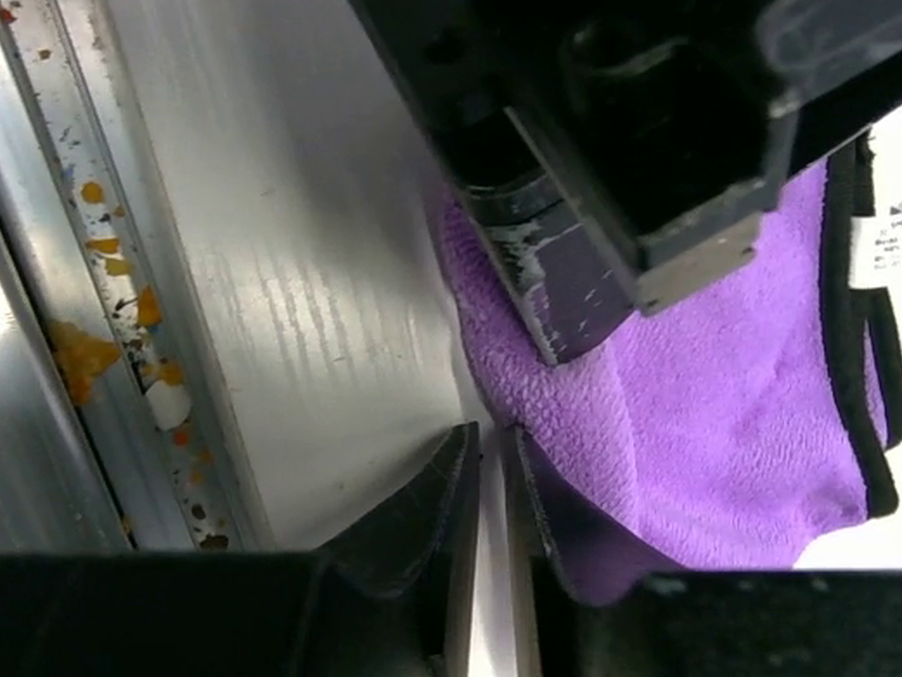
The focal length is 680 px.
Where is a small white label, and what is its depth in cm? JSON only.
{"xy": [875, 236], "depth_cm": 18.6}
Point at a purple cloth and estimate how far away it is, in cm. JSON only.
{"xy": [695, 426], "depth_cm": 17.2}
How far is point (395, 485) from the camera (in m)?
0.145
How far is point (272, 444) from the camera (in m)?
0.130
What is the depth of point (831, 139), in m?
0.092
